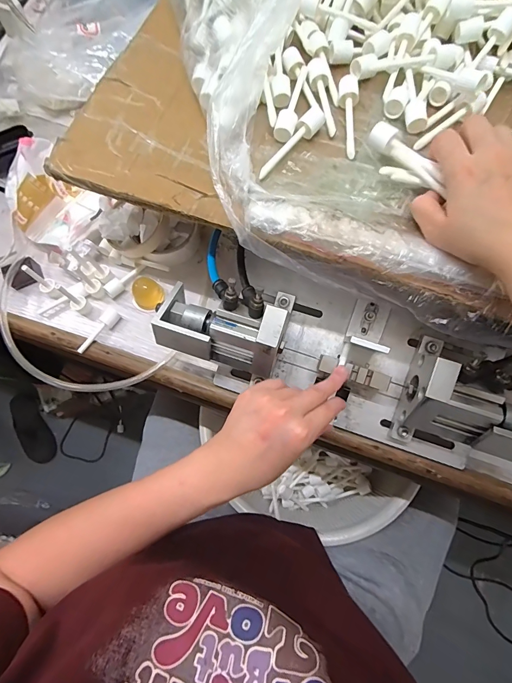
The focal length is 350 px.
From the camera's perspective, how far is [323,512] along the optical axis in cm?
60.5

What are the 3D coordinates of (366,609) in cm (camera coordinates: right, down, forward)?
(14.2, 34.3, 45.2)

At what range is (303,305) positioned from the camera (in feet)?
1.274

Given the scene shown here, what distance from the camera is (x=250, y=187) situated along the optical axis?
0.957ft

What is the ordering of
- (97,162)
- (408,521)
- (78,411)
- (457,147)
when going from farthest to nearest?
1. (78,411)
2. (408,521)
3. (97,162)
4. (457,147)

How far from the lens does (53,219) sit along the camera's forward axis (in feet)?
1.541

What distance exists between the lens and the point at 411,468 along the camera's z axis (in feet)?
1.252

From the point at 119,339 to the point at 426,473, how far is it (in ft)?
1.266

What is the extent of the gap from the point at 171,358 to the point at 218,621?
0.865 feet

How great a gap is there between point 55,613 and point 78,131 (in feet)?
1.358

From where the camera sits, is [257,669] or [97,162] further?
[97,162]

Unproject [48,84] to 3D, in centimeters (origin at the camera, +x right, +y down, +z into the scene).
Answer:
(-29.3, -36.3, 50.0)

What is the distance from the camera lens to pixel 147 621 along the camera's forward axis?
0.683 ft

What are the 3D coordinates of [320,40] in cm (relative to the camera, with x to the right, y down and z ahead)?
(6.5, -30.5, 35.9)

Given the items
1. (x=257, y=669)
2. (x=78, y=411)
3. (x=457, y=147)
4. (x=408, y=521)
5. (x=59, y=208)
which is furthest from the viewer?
(x=78, y=411)

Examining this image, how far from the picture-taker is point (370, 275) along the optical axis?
28.7cm

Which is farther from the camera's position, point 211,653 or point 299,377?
point 299,377

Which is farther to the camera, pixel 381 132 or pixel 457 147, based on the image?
pixel 381 132

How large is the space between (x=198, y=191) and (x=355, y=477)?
531mm

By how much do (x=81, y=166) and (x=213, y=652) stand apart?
40.6 centimetres

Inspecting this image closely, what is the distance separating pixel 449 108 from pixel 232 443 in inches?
14.64

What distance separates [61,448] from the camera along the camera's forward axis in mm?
1114

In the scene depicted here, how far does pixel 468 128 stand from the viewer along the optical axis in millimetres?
275
